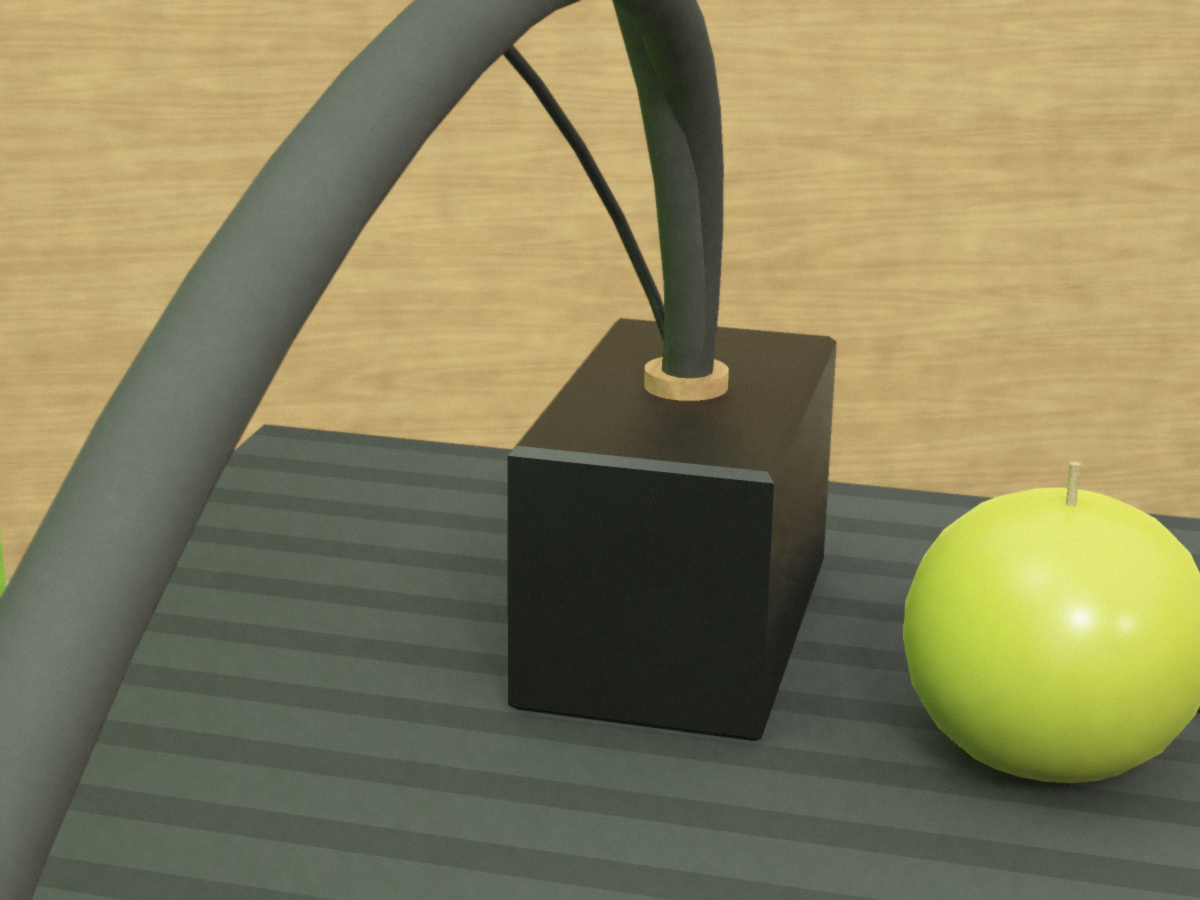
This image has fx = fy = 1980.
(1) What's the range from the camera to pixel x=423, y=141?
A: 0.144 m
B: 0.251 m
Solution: B
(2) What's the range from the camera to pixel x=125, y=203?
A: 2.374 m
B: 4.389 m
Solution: A
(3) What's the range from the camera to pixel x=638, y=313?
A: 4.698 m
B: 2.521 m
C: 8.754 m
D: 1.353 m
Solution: B
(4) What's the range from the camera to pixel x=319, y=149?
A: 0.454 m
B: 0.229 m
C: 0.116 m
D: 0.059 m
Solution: B
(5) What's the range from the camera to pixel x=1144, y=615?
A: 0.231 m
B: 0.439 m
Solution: B
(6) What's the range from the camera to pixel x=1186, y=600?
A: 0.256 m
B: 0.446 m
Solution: B
